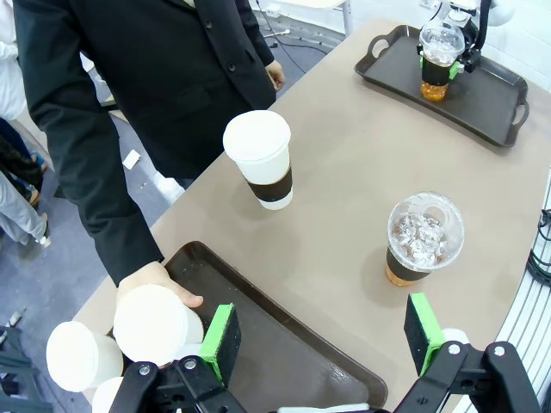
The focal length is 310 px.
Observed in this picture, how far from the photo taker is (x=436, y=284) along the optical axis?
0.424 metres

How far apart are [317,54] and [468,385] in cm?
253.5

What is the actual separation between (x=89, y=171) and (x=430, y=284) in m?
0.525

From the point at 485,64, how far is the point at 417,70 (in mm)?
204

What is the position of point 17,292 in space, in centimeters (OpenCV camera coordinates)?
(-184.5, 58.6, 162.8)

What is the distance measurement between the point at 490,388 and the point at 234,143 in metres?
0.374

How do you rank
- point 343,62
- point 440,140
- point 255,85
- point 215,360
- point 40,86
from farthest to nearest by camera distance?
point 343,62 → point 255,85 → point 440,140 → point 40,86 → point 215,360

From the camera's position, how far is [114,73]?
46.8 cm

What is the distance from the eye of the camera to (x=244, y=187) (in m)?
0.565

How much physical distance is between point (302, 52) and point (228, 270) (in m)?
2.283

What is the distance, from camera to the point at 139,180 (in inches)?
73.09

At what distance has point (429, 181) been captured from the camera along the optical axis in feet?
1.654

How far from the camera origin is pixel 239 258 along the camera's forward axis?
1.646ft

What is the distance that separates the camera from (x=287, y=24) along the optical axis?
8.371 feet

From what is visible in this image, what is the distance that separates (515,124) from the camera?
1.641ft

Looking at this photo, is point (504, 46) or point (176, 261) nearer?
point (176, 261)

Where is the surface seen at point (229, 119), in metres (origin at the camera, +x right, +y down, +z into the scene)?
(-0.097, -0.195, 0.639)

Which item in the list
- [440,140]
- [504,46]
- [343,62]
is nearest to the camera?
[440,140]

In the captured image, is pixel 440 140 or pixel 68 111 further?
pixel 440 140

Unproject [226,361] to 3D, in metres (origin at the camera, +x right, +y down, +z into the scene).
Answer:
(-0.018, 0.056, 0.107)

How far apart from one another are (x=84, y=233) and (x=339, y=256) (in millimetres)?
1835

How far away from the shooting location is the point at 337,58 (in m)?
0.696

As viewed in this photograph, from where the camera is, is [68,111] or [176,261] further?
[176,261]
